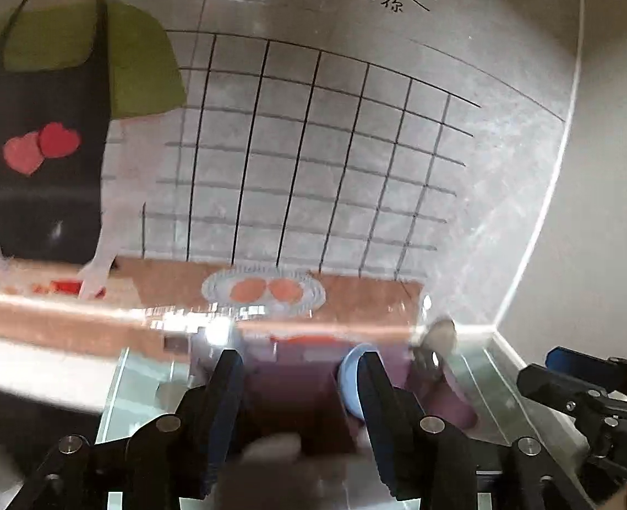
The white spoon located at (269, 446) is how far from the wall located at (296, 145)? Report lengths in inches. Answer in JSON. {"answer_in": 8.5}
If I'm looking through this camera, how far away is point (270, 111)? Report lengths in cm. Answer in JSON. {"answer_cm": 24.6}
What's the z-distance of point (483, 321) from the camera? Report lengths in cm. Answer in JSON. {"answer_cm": 40.4}
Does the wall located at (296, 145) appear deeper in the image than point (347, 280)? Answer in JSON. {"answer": false}
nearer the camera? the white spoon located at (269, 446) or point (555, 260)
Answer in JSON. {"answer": "white spoon located at (269, 446)"}
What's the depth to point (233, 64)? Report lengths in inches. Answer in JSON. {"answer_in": 8.8}
